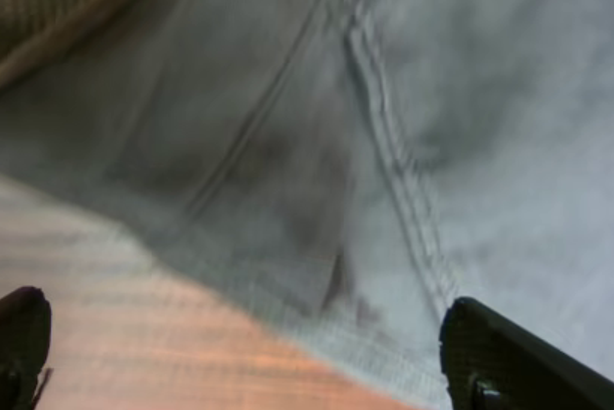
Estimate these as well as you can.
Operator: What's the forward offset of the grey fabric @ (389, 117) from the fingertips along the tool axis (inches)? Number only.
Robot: 1.3
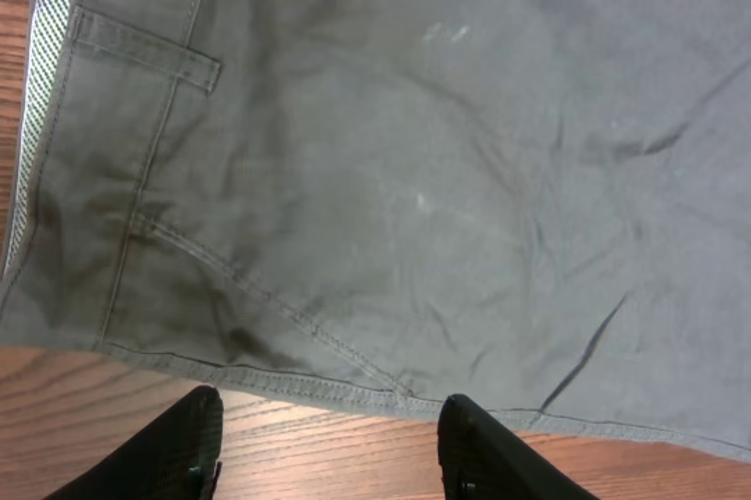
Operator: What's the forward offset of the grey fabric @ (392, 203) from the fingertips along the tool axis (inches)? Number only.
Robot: 5.0
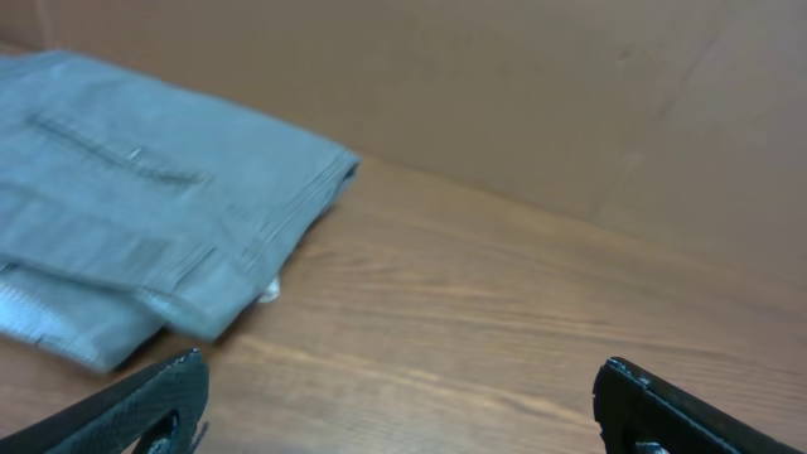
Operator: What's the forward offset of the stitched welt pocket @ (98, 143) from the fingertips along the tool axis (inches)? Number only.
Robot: 8.7
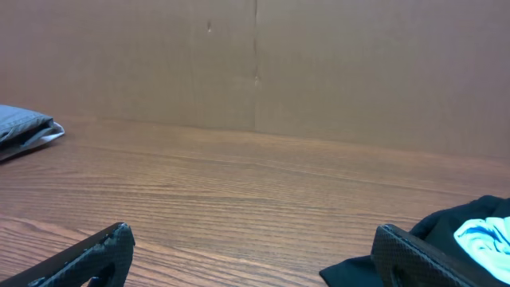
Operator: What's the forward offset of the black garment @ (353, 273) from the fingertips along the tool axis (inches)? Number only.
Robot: 5.1
